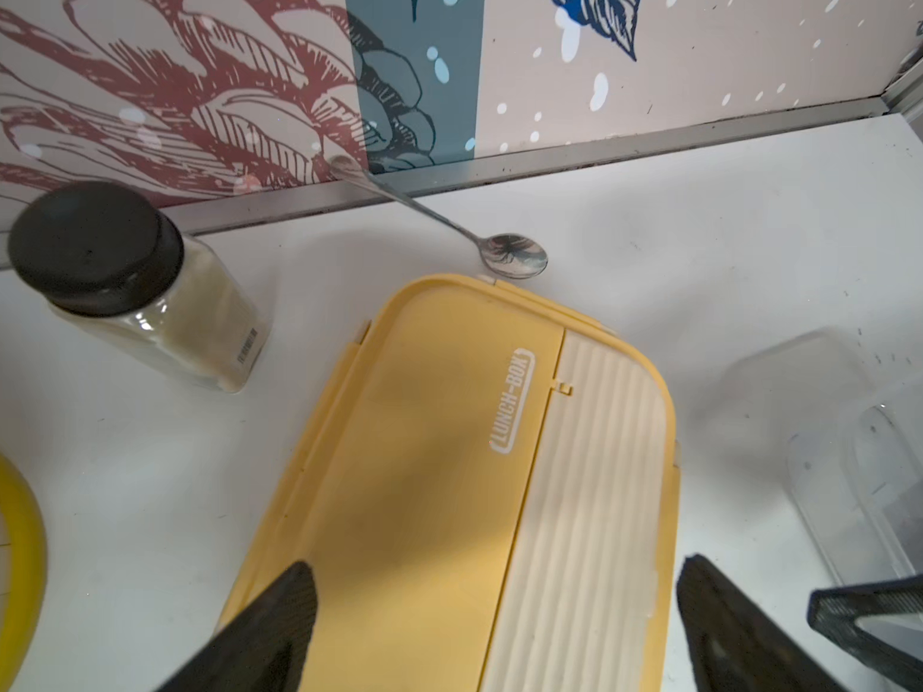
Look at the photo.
In the camera view, is neither 'the gripper is left of the lid near 94,246' nor 'the lid near 94,246 is right of the gripper' false?
A: no
B: yes
A
If you covered the left half of this photo with your hand, would most of the lid near 94,246 still be visible?
A: yes
B: no
B
